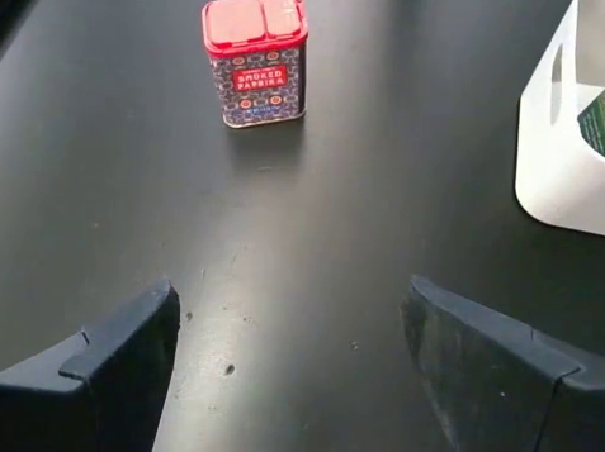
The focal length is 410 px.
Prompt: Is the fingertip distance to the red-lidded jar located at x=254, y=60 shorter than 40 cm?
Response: Yes.

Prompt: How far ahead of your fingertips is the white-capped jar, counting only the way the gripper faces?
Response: Not in this picture.

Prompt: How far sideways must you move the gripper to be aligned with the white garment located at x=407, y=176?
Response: White garment not found.

